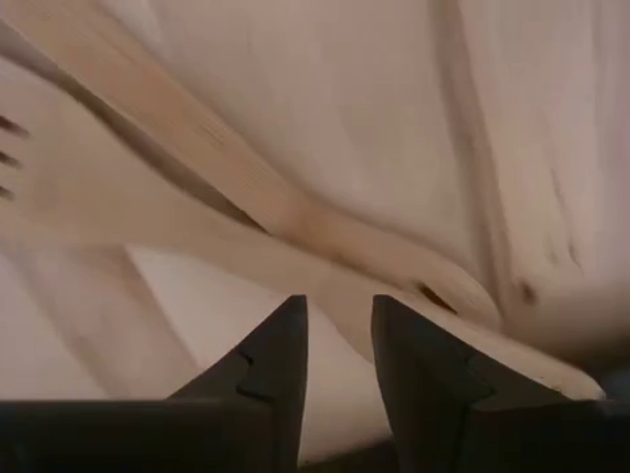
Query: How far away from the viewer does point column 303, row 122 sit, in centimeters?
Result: 15.1 centimeters
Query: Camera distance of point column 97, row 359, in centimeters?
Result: 18.5 centimeters
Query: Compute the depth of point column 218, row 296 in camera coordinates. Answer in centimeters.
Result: 17.7 centimeters
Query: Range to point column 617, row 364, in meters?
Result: 0.216 meters
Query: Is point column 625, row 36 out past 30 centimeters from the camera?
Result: no
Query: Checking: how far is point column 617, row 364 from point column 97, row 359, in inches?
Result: 9.9 inches
